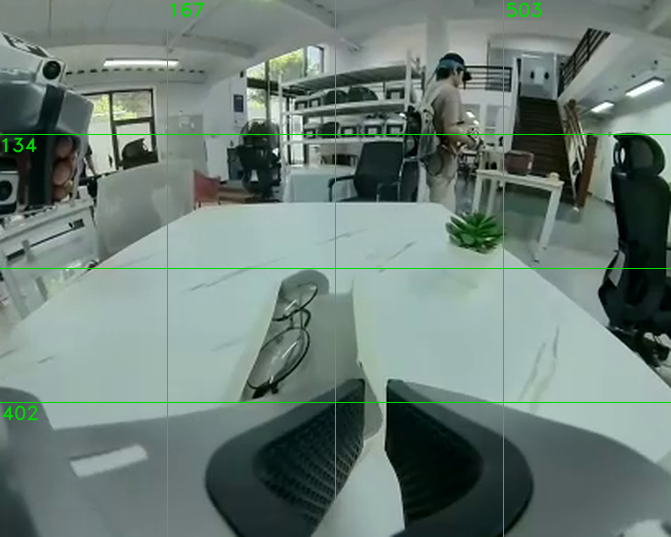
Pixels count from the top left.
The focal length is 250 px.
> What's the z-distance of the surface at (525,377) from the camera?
14.5 cm
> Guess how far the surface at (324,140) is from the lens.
315.8 cm
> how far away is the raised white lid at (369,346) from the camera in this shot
19.8 cm
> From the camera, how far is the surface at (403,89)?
241.3 cm
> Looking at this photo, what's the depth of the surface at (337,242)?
40.6 cm
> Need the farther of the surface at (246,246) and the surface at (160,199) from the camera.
The surface at (160,199)
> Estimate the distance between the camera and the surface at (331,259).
35.4 cm
